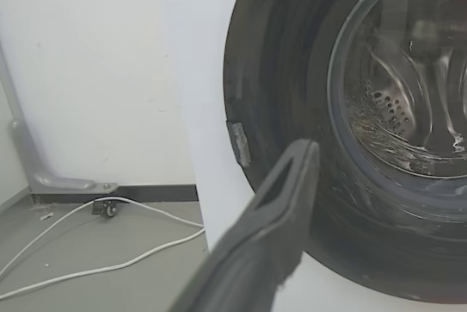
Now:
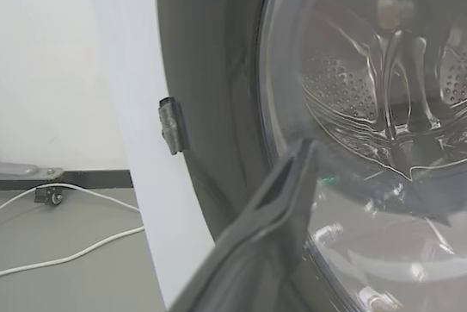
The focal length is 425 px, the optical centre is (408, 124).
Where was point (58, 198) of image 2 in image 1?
[113, 211]
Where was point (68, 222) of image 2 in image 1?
[121, 233]
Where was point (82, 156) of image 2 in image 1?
[134, 172]
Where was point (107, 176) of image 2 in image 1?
[157, 190]
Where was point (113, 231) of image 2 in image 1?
[162, 241]
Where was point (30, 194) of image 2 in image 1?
[88, 206]
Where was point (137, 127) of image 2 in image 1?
[206, 143]
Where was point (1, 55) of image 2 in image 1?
[67, 81]
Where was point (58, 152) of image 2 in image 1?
[113, 169]
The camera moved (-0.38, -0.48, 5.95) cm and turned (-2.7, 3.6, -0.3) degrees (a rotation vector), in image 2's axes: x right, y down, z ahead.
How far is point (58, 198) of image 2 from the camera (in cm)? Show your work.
Same point in image 1: (113, 211)
Lens distortion: too large to triangulate
Depth ~ 98.7 cm
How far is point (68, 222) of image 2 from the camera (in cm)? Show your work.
Same point in image 1: (121, 233)
Lens distortion: too large to triangulate
Depth ~ 92.5 cm
